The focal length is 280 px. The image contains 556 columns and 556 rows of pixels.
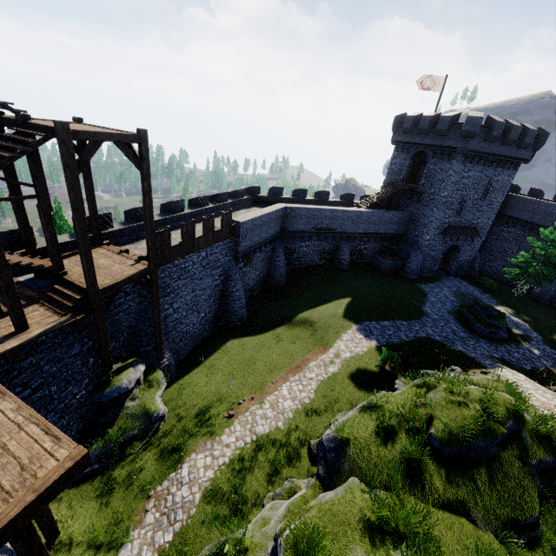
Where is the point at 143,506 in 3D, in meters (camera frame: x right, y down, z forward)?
(-5.21, 8.84, 10.78)

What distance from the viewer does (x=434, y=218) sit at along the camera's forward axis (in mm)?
30984

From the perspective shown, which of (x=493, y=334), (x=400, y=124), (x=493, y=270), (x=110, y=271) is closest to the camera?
(x=110, y=271)

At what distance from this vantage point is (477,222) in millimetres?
33438

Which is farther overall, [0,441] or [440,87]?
[440,87]

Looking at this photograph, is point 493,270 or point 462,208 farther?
point 493,270

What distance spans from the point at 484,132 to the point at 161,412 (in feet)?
117

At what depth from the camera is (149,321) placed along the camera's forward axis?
15.6 meters

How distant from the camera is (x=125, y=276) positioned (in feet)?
40.9

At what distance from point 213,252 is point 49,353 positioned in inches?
443

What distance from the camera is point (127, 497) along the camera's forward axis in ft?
36.7

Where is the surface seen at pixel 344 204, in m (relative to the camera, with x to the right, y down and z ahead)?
(8.23, -9.09, 34.44)

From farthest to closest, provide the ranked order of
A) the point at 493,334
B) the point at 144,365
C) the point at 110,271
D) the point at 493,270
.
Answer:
the point at 493,270, the point at 493,334, the point at 144,365, the point at 110,271

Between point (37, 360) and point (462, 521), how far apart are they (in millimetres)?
14241

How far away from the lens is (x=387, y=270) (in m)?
34.0

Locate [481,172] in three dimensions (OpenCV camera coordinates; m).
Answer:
(21.92, -11.36, 29.91)

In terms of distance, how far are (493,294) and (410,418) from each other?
30.3m

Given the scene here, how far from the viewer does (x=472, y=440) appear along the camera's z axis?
859 centimetres

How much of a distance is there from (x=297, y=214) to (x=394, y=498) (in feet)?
81.0

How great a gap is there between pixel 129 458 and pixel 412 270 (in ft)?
104

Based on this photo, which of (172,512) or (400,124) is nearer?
(172,512)

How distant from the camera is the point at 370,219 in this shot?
31891 millimetres

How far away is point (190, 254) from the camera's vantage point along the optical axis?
58.0 feet
